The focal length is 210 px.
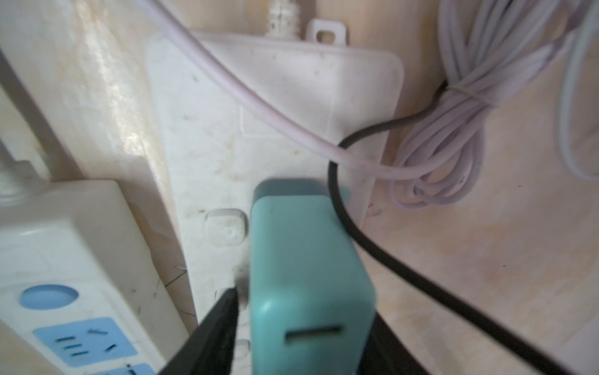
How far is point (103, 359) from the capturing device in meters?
0.110

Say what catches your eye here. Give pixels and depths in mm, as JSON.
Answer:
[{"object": "white power strip", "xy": [284, 78], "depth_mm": 63}, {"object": "teal plug", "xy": [304, 259], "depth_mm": 46}]

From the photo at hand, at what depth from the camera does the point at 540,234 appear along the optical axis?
0.564ft

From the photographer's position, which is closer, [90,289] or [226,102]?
[226,102]

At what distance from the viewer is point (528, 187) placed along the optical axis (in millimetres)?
144

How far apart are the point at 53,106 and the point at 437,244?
228 mm

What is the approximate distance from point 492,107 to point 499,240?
13.5 cm

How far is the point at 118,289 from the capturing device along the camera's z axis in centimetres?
9.2

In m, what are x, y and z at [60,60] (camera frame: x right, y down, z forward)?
(-0.083, -0.040, 0.076)

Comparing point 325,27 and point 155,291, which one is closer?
point 325,27

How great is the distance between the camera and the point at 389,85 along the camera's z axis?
0.068m

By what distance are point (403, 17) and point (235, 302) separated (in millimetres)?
133

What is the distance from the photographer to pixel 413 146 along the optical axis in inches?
3.98

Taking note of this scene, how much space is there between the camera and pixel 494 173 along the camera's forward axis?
13.3 centimetres

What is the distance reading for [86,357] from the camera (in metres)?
0.107

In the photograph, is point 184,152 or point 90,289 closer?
point 184,152

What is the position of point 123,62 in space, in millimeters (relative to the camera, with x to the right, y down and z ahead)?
(-63, -40, 79)

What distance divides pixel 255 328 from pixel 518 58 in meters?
0.125
